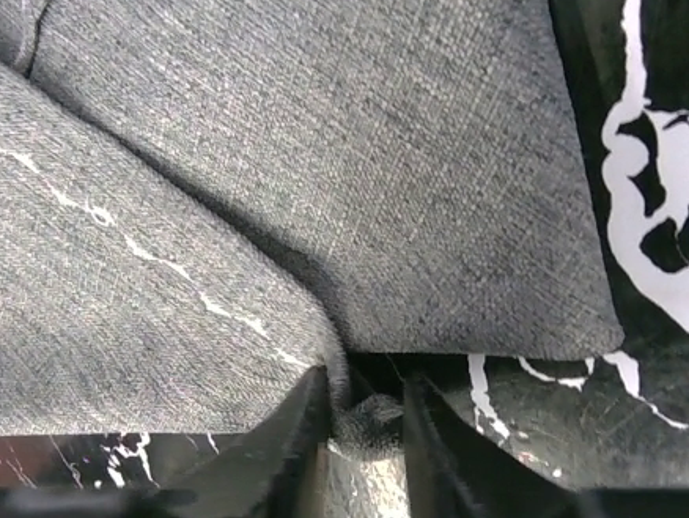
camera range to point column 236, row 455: 3.6 inches
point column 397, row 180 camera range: 4.8 inches
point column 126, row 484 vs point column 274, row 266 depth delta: 4.1 inches
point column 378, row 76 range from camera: 4.6 inches
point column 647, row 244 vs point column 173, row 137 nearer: point column 647, row 244
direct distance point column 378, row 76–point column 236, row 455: 2.8 inches
